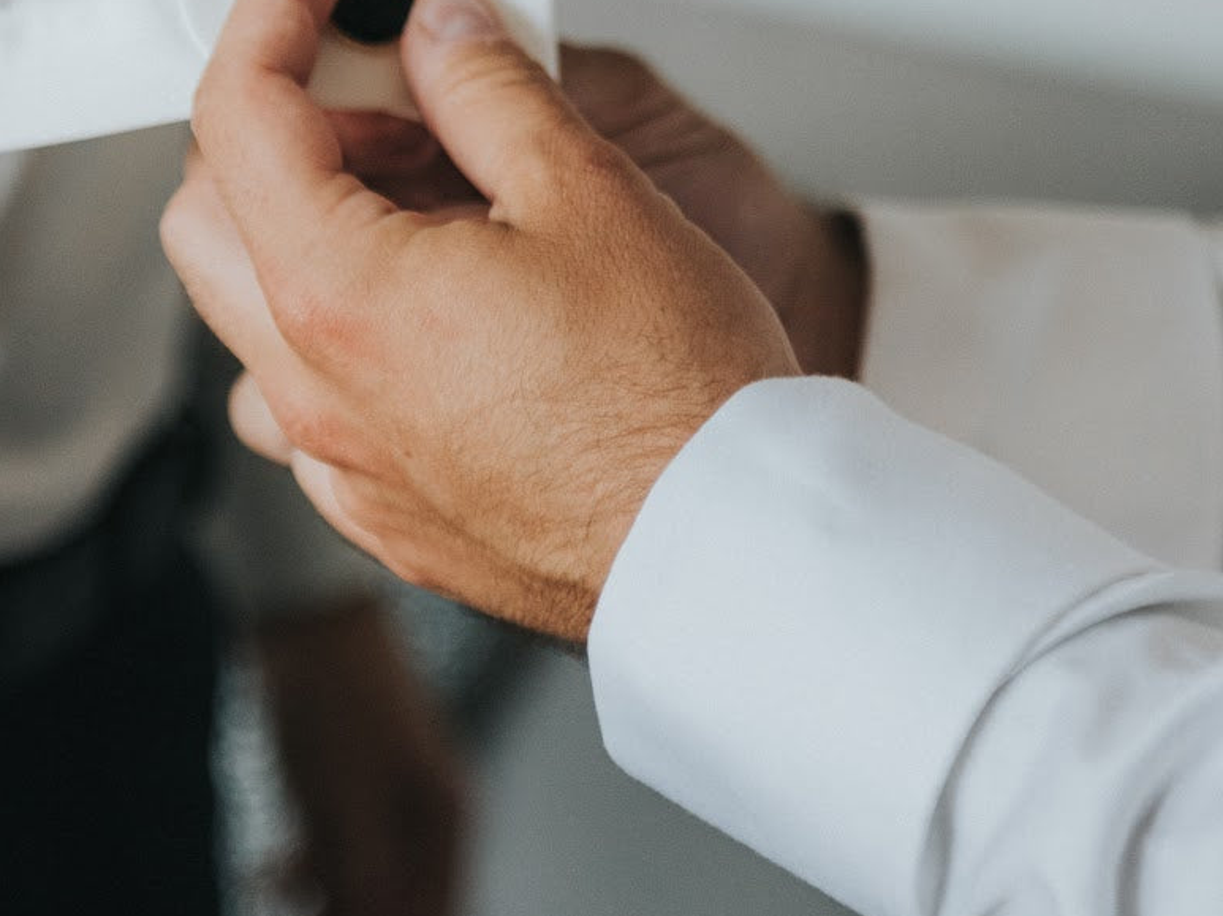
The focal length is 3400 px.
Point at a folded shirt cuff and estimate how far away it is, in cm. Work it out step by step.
Position in the image: (828, 632)
Endpoints: (745, 839), (908, 424)
Apparent size = √((908 − 745)² + (839 − 424)²) = 446 px
Actual size ≈ 9.0 cm
Distance from the camera = focal length × actual size / apparent size = 3400 × 9.0 / 446 = 68.6 cm
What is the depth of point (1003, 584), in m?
0.678
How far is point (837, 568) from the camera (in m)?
0.683
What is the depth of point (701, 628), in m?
0.690
